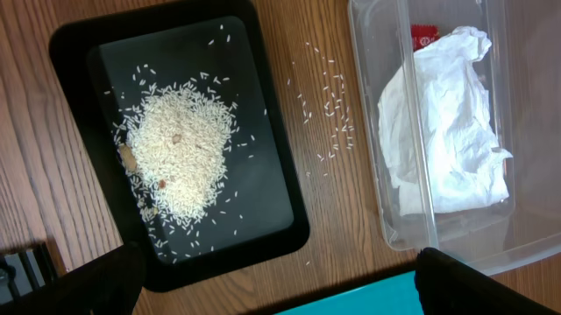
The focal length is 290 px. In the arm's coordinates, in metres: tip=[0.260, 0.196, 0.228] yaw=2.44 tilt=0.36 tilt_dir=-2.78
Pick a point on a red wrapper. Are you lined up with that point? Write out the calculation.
Red wrapper: pixel (425, 34)
Going straight down, the gripper lands at: (243, 158)
Offset right in the picture ≈ 0.184 m
Offset up in the picture ≈ 0.134 m
Picture right, in the arm's axes = (cos(yaw), sin(yaw)) = (cos(2.44), sin(2.44)) = (-0.764, 0.645)
Picture up, in the arm's axes = (-sin(yaw), cos(yaw)) = (-0.645, -0.764)
Move = offset right × picture right + offset up × picture up = 0.184 × (-0.764, 0.645) + 0.134 × (-0.645, -0.764) = (-0.227, 0.016) m
Goal = tip + move = (0.260, 0.196) + (-0.227, 0.016) = (0.033, 0.212) m
Distance to move = √((-0.227)² + 0.016²) = 0.228 m
Lined up (within 0.02 m)? 0.228 ≥ 0.02, so no
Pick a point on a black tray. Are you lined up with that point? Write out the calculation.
Black tray: pixel (160, 35)
Going straight down, the gripper lands at: (243, 158)
Offset right in the picture ≈ -0.084 m
Offset up in the picture ≈ 0.129 m
Picture right, in the arm's axes = (cos(yaw), sin(yaw)) = (cos(2.44), sin(2.44)) = (-0.764, 0.645)
Picture up, in the arm's axes = (-sin(yaw), cos(yaw)) = (-0.645, -0.764)
Move = offset right × picture right + offset up × picture up = -0.084 × (-0.764, 0.645) + 0.129 × (-0.645, -0.764) = (-0.019, -0.153) m
Goal = tip + move = (0.260, 0.196) + (-0.019, -0.153) = (0.241, 0.043) m
Distance to move = √((-0.019)² + (-0.153)²) = 0.154 m
Lined up (within 0.02 m)? 0.154 ≥ 0.02, so no
